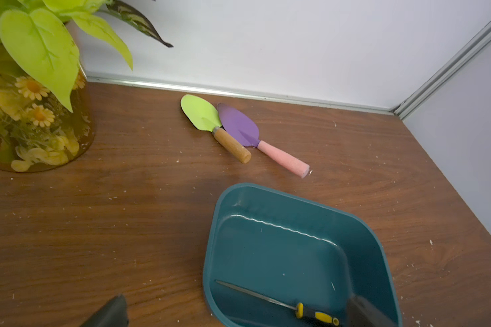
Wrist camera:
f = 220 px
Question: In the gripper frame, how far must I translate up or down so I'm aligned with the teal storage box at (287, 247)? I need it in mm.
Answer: Go 159 mm down.

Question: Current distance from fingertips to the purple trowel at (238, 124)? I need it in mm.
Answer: Looks like 385 mm.

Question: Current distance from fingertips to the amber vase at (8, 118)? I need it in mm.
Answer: Looks like 290 mm.

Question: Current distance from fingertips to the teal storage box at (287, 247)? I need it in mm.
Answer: Looks like 264 mm.

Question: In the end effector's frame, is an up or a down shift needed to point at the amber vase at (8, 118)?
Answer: It's up.

